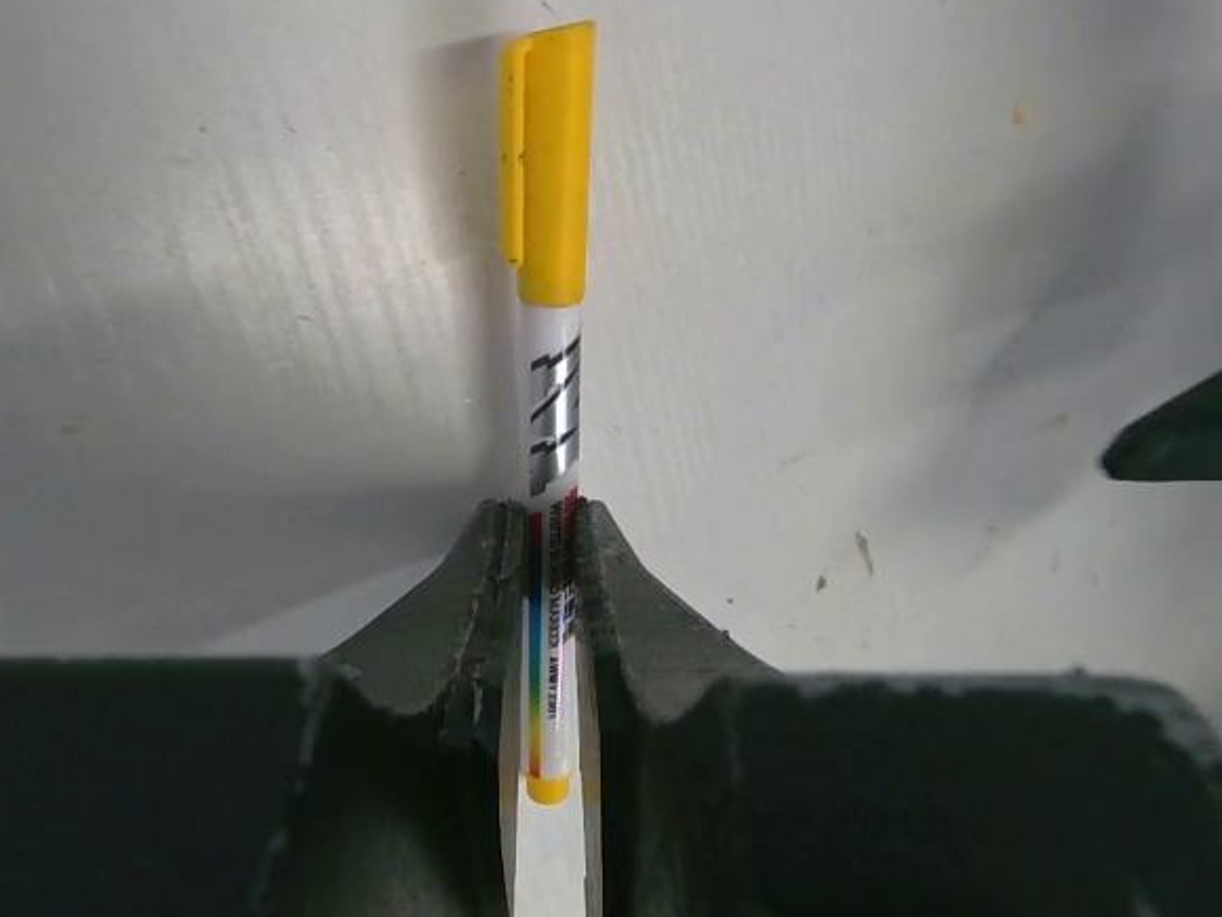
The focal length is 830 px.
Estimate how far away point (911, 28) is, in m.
0.182
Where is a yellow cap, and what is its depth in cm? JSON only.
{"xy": [546, 64], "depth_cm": 11.6}
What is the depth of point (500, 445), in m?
0.150
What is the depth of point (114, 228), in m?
0.112
